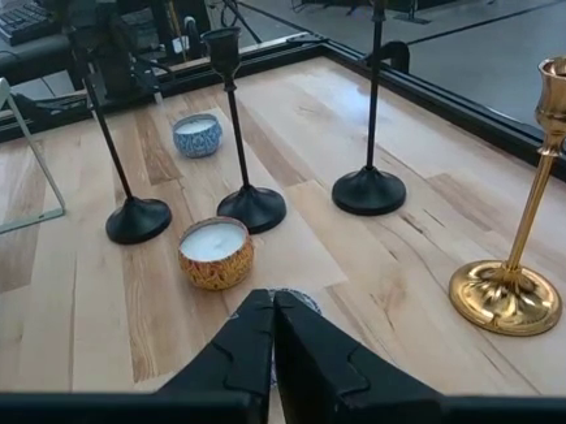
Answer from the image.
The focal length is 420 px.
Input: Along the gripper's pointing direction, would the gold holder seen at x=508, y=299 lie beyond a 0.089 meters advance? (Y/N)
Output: Y.
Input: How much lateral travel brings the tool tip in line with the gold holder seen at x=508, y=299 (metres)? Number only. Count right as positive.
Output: +0.17
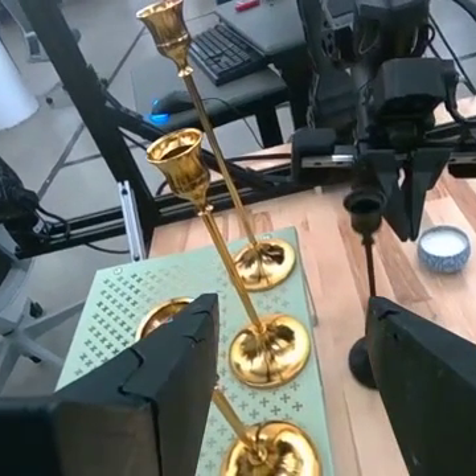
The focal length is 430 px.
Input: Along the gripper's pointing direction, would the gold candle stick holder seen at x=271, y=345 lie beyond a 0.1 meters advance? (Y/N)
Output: Y.
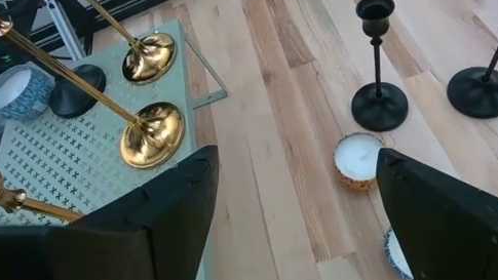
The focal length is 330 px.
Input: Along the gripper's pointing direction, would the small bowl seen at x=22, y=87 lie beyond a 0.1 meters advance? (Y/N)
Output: Y.
